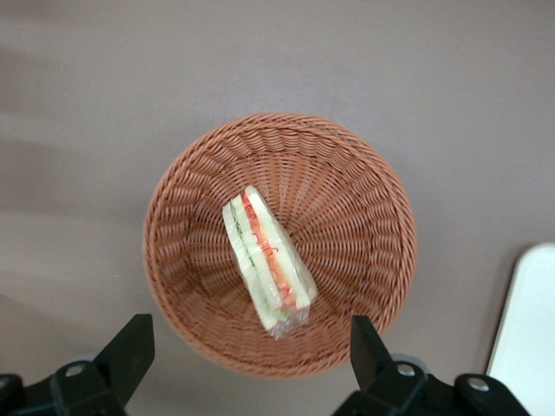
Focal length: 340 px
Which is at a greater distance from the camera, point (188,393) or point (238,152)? point (188,393)
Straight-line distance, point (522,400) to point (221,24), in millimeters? 600
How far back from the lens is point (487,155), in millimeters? 395
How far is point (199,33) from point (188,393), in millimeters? 448
